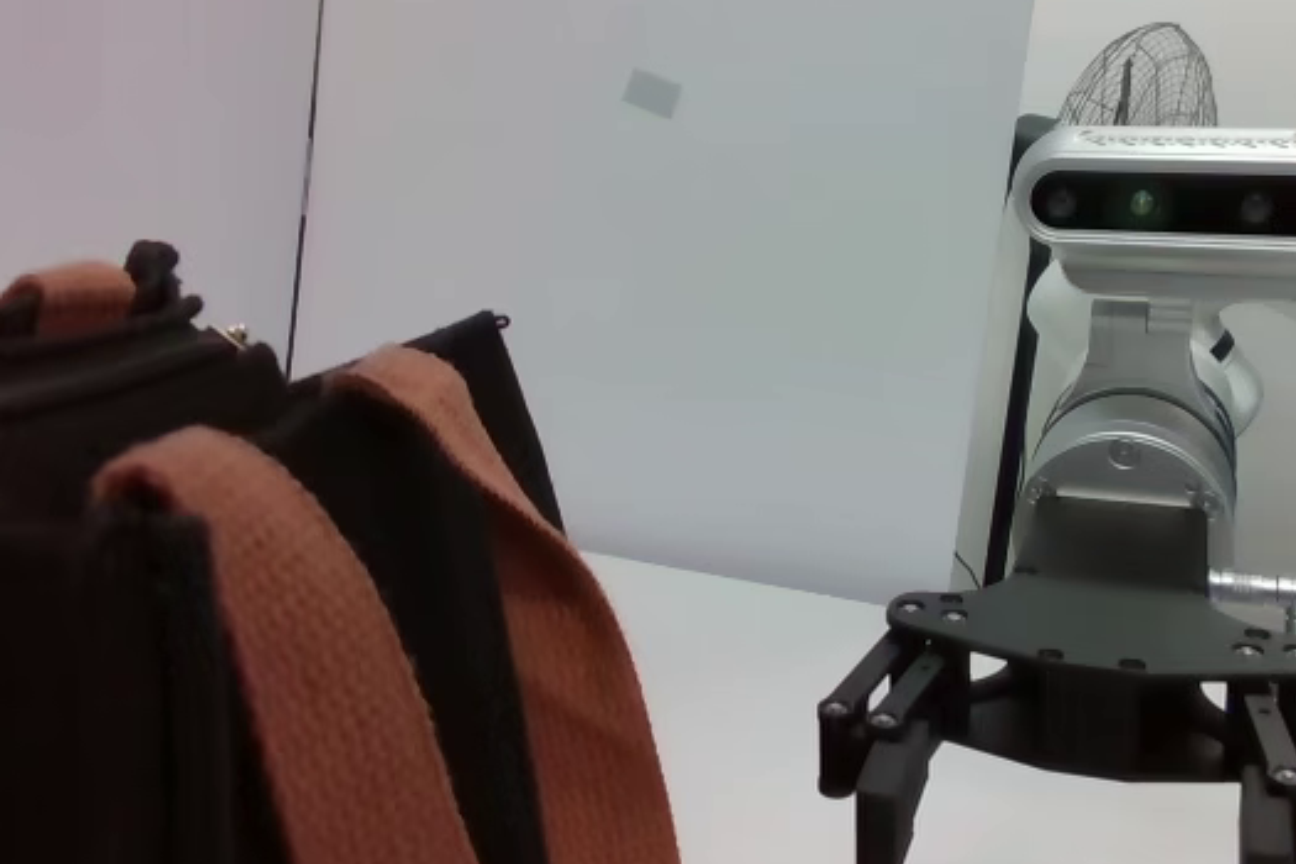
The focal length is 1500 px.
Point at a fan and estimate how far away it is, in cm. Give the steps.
Pixel: (1149, 77)
Endpoints: (1085, 73), (1211, 76)
Size in the image = √((1211 - 1085)² + (76 - 73)²) = 126 px
True size ≈ 17.6 cm
Depth = focal length · true size / size in the image = 1500 · 17.6 / 126 = 209.5 cm
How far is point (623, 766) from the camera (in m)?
0.25
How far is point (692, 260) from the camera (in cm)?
83.6
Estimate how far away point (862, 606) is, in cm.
83.6
